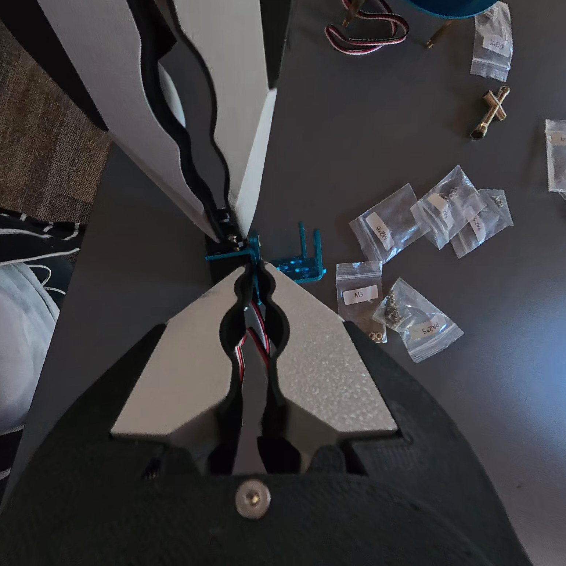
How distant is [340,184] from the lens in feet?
0.737

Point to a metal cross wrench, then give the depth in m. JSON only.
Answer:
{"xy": [494, 112], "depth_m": 0.254}

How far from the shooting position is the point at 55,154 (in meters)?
1.047

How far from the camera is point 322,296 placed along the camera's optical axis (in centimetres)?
22.1

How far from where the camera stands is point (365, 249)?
0.751ft

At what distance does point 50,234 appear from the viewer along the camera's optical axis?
339 mm

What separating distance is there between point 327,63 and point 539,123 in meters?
0.196

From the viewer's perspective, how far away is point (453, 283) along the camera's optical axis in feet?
0.834

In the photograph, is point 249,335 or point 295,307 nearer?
point 295,307

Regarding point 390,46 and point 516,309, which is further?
point 516,309

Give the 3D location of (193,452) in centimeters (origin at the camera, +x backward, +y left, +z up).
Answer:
(-6.6, 2.1, -4.0)

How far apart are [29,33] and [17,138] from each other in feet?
4.474

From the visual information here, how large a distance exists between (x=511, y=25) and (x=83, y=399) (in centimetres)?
39.0

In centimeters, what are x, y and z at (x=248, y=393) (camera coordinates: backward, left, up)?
(-20.4, 2.5, -7.9)

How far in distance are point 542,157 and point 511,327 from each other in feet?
0.488

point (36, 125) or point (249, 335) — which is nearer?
point (249, 335)

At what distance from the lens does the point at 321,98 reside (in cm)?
22.0

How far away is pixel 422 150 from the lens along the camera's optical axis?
0.803ft
